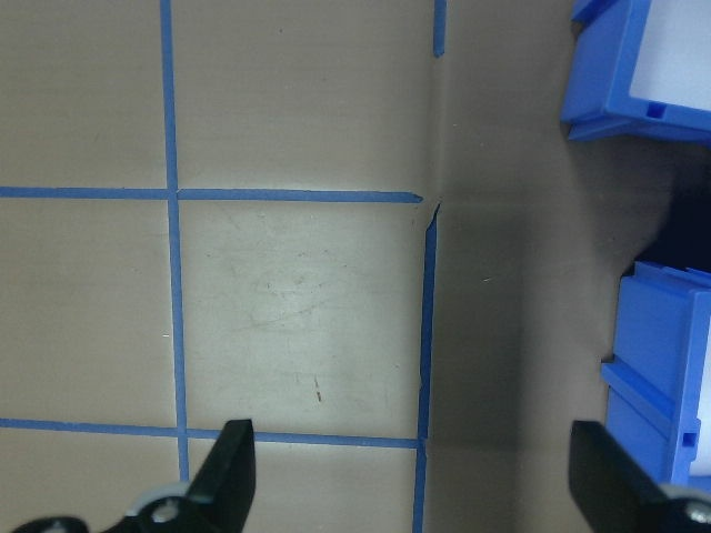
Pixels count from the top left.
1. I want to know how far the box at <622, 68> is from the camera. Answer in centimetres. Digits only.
31.9
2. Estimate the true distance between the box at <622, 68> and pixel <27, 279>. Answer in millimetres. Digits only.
537
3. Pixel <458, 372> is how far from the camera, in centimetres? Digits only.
48.3
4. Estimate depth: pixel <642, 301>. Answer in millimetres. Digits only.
417
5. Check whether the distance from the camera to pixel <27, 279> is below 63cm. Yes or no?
yes
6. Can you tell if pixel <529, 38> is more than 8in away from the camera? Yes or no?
yes
